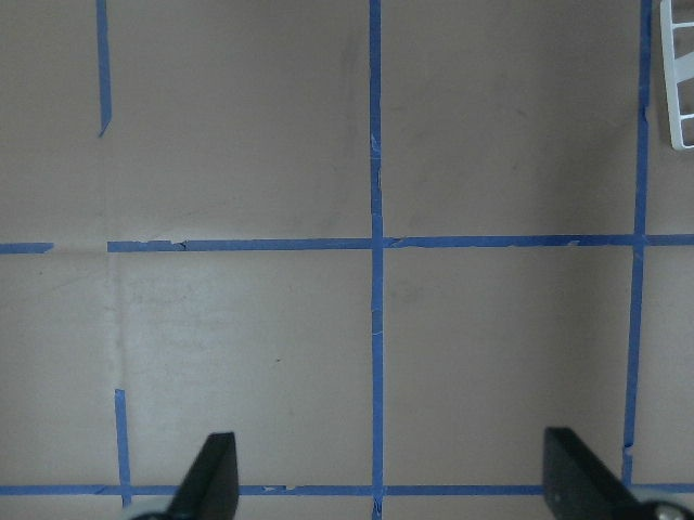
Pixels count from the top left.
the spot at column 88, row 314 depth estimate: 47.5 centimeters
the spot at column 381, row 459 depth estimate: 48.3 centimeters
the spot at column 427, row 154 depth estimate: 45.3 centimeters
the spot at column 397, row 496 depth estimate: 48.7 centimeters
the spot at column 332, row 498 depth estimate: 48.9 centimeters
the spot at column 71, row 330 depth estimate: 47.7 centimeters
